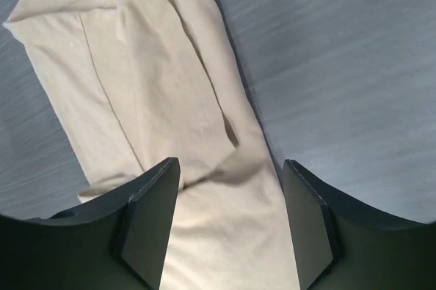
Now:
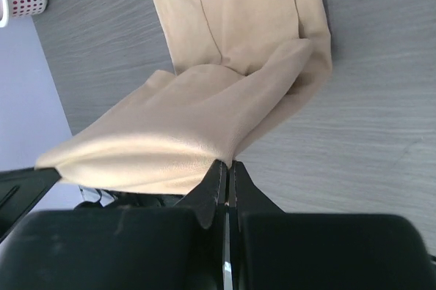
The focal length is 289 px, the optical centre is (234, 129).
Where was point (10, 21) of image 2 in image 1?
out of view
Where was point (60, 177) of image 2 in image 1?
out of view
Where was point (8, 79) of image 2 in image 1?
out of view
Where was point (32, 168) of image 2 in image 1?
out of view
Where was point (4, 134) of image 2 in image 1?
out of view
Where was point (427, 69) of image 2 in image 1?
out of view
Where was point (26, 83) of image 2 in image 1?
out of view
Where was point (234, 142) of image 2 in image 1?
moved
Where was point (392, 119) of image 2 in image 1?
out of view
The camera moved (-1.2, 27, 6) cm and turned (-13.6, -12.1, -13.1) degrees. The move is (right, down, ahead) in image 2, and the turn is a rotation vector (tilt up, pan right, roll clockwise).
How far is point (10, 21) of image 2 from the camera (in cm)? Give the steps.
In image 1: out of view, so can't triangulate
Depth by eye ~ 68.6 cm
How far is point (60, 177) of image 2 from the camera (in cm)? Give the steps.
In image 1: out of view, so can't triangulate
Depth by eye ~ 28.6 cm
